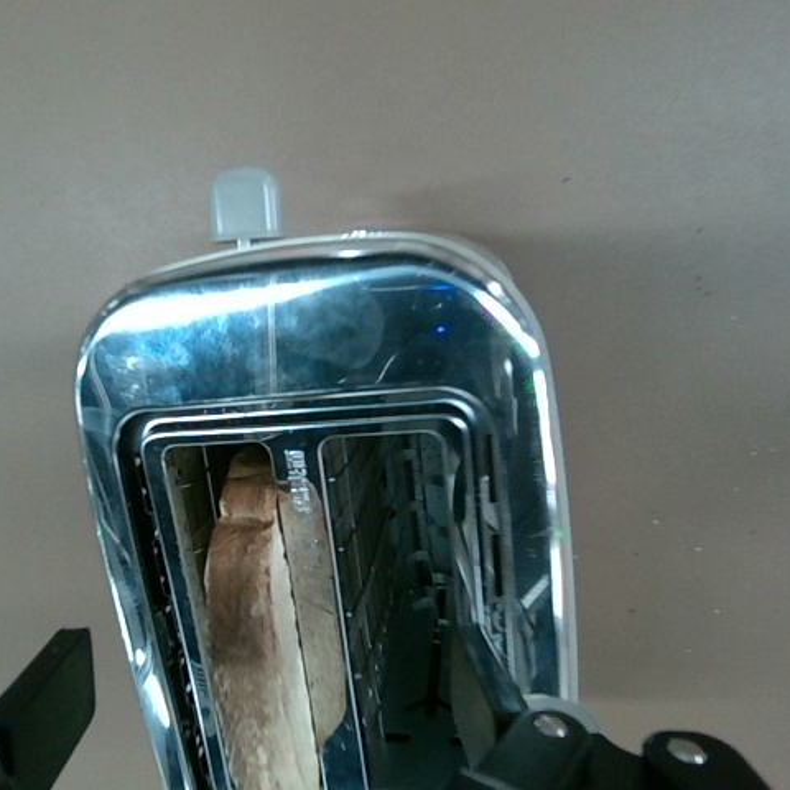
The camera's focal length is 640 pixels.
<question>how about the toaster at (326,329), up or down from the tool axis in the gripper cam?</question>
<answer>up</answer>
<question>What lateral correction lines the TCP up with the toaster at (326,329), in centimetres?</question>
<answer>right 1.4 cm</answer>
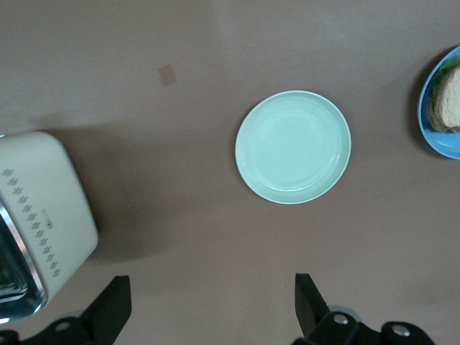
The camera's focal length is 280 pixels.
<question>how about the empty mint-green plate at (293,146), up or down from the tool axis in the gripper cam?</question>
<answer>up</answer>
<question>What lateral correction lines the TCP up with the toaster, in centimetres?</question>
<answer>left 26.3 cm</answer>
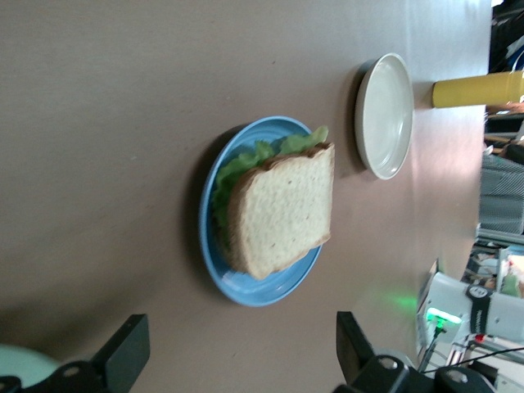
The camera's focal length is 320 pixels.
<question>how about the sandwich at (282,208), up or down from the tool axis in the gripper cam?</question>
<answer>up</answer>
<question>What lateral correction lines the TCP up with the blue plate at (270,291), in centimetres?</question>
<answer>right 1.7 cm</answer>
